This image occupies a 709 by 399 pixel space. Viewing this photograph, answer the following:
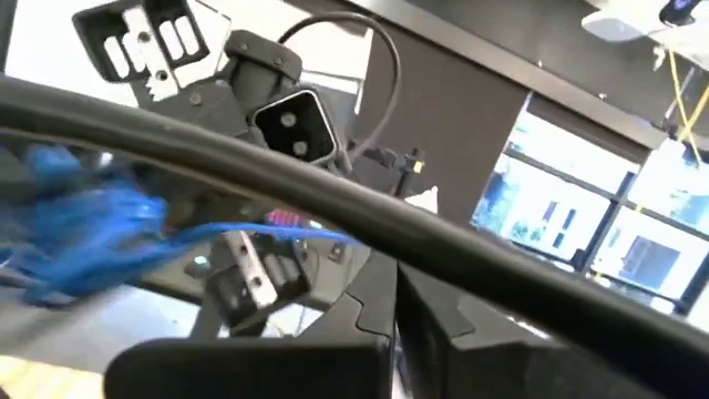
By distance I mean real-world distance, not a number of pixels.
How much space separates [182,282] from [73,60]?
6.966 ft

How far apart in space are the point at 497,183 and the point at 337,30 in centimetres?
208.4

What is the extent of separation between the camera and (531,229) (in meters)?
3.720

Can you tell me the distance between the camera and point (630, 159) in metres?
3.594

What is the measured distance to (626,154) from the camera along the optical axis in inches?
140.89

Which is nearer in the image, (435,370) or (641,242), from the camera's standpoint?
(435,370)

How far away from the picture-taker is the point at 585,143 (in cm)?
353.7

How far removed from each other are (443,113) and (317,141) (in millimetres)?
3187

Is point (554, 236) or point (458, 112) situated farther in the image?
point (554, 236)

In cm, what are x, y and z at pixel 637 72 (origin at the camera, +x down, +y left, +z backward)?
(-119.3, -257.5, -330.4)

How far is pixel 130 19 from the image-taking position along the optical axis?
0.182m

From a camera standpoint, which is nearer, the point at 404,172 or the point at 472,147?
the point at 404,172

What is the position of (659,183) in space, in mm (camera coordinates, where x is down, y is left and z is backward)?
(-178, -3095, -3676)

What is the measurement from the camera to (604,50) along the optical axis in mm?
3222

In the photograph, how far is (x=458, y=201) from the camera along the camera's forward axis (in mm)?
3399

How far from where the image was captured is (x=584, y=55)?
3.218 m

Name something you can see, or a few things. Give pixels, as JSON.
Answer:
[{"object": "straight wire", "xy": [334, 235]}, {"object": "black cable", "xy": [366, 211]}]

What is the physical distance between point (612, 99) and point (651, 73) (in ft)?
1.408
